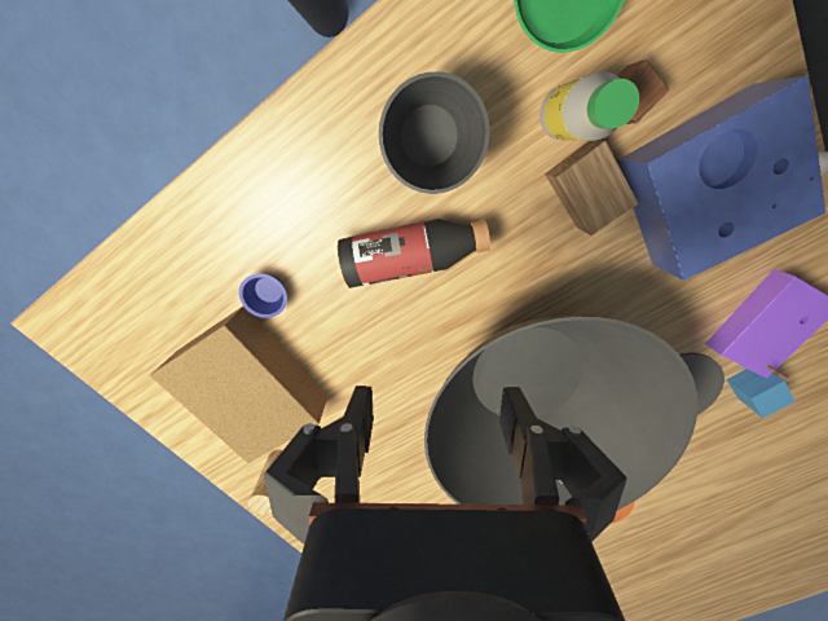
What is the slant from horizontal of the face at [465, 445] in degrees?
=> 59
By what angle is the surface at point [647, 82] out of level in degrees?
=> 0
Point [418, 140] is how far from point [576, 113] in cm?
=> 13.7
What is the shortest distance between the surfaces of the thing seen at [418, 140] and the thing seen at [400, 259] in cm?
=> 3.9
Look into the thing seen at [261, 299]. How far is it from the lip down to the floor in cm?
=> 1.8
